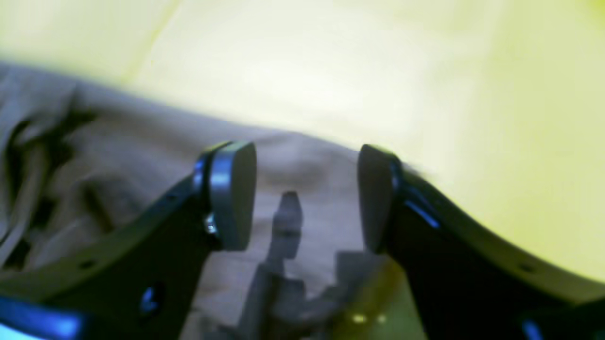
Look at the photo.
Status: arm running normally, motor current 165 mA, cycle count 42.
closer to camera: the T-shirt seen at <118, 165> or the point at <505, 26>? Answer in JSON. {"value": "T-shirt seen at <118, 165>"}
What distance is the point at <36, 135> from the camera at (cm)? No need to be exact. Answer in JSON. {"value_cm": 18}
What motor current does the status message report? The reported motor current is 165 mA.
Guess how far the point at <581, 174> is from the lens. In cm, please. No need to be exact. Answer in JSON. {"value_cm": 22}
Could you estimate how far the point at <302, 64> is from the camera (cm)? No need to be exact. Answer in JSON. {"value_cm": 22}
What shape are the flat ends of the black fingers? They look like upright rectangles with rounded corners.
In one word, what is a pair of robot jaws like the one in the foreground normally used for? Gripping
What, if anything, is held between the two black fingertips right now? Nothing, they're open
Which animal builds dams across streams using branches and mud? The beaver
